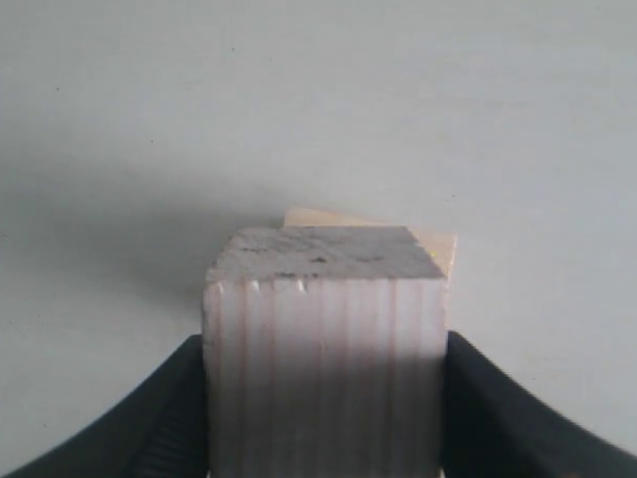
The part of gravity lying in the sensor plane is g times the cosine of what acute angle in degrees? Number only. 83
